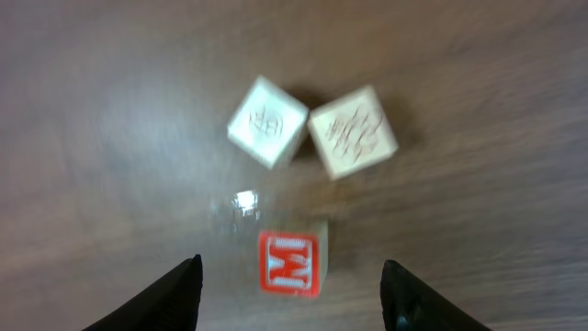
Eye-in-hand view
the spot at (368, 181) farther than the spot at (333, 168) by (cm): 2.7
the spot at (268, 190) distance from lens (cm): 17.3
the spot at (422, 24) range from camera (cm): 14.7
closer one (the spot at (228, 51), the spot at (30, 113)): spot at (228, 51)
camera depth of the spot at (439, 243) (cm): 15.2
